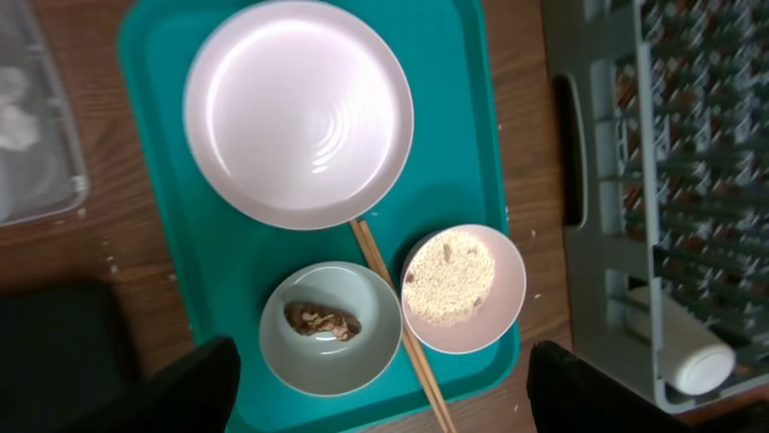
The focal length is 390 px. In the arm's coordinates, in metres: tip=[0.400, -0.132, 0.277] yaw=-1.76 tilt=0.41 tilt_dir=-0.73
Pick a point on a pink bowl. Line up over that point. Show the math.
Pink bowl: pixel (460, 338)
Where the gripper would land: (320, 226)
Offset right in the image ≈ 0.132 m
Offset up in the image ≈ -0.109 m
Image right, in the arm's axes = (cos(yaw), sin(yaw)) = (cos(-1.76), sin(-1.76)) = (-0.188, -0.982)
Image up, in the arm's axes = (-sin(yaw), cos(yaw)) = (0.982, -0.188)
Move = offset right × image right + offset up × image up = 0.132 × (-0.188, -0.982) + (-0.109) × (0.982, -0.188) = (-0.132, -0.109) m
Goal = tip + move = (0.400, -0.132) + (-0.132, -0.109) = (0.268, -0.241) m
Distance to move = √((-0.132)² + (-0.109)²) = 0.171 m
Already lined up (within 0.02 m)? 0.171 ≥ 0.02, so no
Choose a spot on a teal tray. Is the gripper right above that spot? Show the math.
Teal tray: pixel (236, 254)
Where the gripper would land: (320, 226)
Offset right in the image ≈ -0.073 m
Offset up in the image ≈ -0.027 m
Image right, in the arm's axes = (cos(yaw), sin(yaw)) = (cos(-1.76), sin(-1.76)) = (-0.188, -0.982)
Image up, in the arm's axes = (-sin(yaw), cos(yaw)) = (0.982, -0.188)
Move = offset right × image right + offset up × image up = -0.073 × (-0.188, -0.982) + (-0.027) × (0.982, -0.188) = (-0.013, 0.077) m
Goal = tip + move = (0.400, -0.132) + (-0.013, 0.077) = (0.387, -0.055) m
Distance to move = √((-0.013)² + 0.077²) = 0.078 m
Lined up (within 0.02 m)? 0.078 ≥ 0.02, so no
